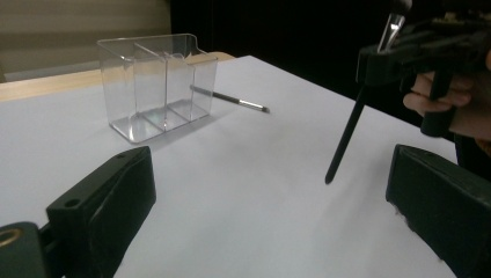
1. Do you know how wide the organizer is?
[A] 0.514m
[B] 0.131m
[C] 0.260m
[B]
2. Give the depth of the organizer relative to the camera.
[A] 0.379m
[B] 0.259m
[B]
